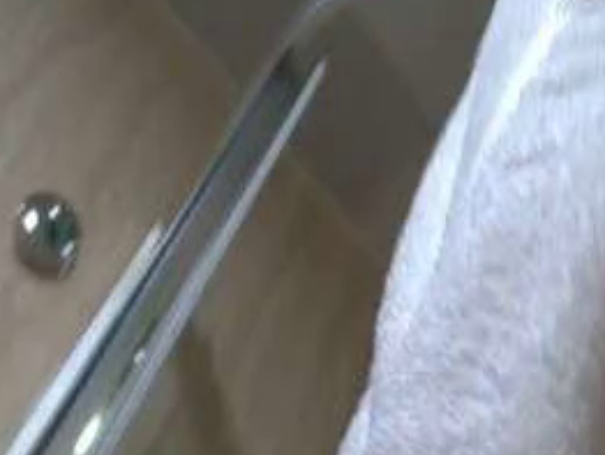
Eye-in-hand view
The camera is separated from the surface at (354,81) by 138 centimetres.
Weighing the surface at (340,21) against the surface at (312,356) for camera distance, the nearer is the surface at (340,21).
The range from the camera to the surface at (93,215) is 123 centimetres.
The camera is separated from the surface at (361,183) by 147 centimetres.
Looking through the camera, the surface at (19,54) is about 127 centimetres away.
